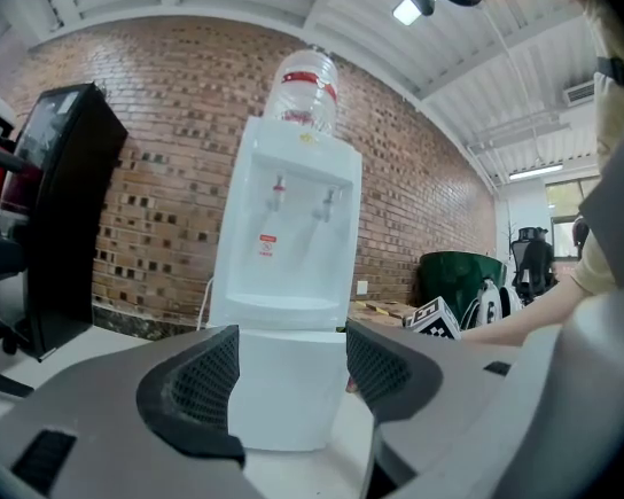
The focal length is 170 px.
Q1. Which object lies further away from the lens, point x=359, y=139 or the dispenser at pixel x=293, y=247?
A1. Point x=359, y=139.

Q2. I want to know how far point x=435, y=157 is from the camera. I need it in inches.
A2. 66.8in.

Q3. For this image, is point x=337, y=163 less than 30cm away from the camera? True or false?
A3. False.

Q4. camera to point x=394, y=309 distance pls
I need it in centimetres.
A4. 100.2cm.

